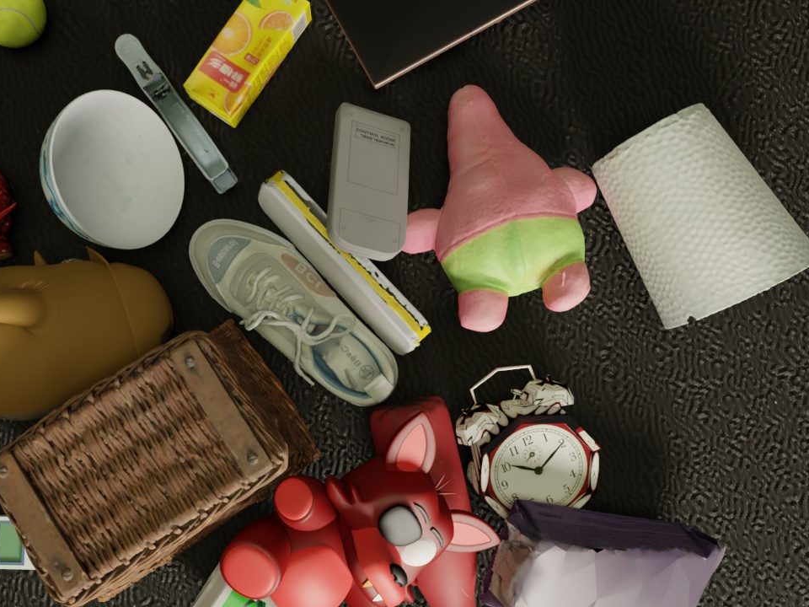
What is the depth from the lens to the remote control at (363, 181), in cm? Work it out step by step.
Edges: (375, 111), (363, 258)
Physical size parallel to the image plane ≈ 13.6 cm
Size in the image = √((375 - 363)² + (258 - 111)²) = 147 px
Focal length ≈ 770 px
Depth = focal length × physical size / size in the image = 770 × 13.6 / 147 = 71.2 cm
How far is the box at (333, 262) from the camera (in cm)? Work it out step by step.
Edges: (264, 182), (418, 345)
Physical size parallel to the image plane ≈ 21.1 cm
Size in the image = √((418 - 264)² + (345 - 182)²) = 224 px
Depth = focal length × physical size / size in the image = 770 × 21.1 / 224 = 72.5 cm
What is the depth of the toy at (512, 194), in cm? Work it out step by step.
Edges: (474, 85), (476, 332)
Physical size parallel to the image plane ≈ 22.7 cm
Size in the image = √((476 - 474)² + (332 - 85)²) = 247 px
Depth = focal length × physical size / size in the image = 770 × 22.7 / 247 = 70.8 cm
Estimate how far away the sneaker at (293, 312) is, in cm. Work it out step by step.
Edges: (204, 223), (382, 402)
Physical size parallel to the image plane ≈ 23.3 cm
Size in the image = √((382 - 204)² + (402 - 223)²) = 252 px
Depth = focal length × physical size / size in the image = 770 × 23.3 / 252 = 71.2 cm
